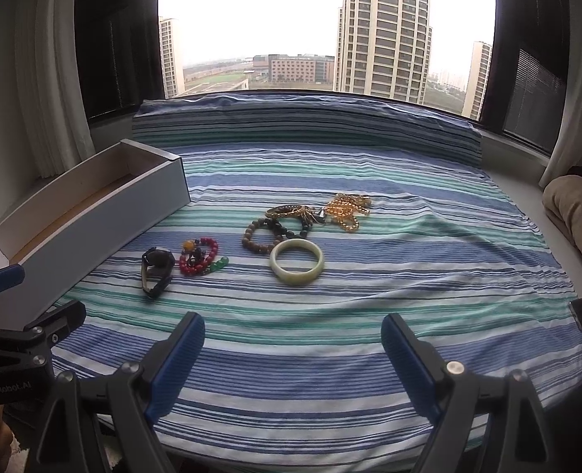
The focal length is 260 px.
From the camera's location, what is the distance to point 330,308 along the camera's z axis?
30.7 cm

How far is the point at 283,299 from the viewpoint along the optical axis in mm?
320

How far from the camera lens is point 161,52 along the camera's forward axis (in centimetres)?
67.0

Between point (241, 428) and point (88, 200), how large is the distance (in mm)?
636

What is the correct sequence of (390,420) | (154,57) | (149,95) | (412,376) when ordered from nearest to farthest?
(412,376) < (390,420) < (154,57) < (149,95)

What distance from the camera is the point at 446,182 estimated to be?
57.5 centimetres

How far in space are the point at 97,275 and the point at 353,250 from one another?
0.426 metres

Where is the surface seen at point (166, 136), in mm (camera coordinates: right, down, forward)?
(-407, -331, 719)

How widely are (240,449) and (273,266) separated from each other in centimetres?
23.9

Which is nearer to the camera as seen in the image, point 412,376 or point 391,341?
point 412,376

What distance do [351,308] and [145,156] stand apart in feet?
1.670

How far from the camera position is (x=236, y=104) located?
68.1 cm

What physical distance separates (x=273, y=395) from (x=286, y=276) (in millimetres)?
159

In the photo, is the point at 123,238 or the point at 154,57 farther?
the point at 154,57

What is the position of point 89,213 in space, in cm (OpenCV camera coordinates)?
(-31.4, -3.8, 30.6)

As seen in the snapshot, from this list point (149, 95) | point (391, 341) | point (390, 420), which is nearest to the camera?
point (391, 341)

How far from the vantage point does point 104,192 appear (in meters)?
0.529

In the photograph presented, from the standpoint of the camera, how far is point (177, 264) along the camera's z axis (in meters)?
0.361

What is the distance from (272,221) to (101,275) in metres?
0.309

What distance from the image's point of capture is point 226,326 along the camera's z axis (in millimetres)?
289

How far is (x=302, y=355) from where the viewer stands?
26.3 centimetres

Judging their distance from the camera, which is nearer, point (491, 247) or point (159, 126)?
point (491, 247)

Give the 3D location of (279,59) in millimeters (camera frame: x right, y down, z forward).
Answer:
(-40, -620, 735)
